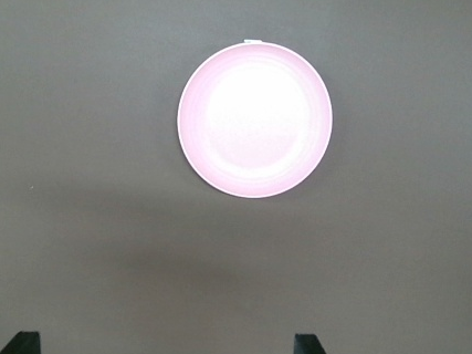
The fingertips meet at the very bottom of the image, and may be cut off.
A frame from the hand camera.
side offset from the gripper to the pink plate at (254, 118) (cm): right 9
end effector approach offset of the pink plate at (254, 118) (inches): 16
